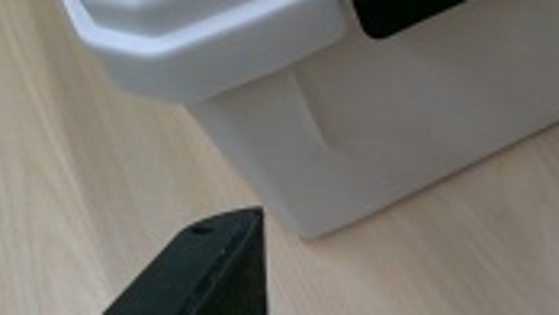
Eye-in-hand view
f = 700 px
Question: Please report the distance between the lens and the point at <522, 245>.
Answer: 9.9 inches

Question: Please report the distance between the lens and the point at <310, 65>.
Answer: 7.2 inches

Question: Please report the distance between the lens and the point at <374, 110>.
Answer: 8.3 inches

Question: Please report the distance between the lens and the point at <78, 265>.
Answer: 11.9 inches

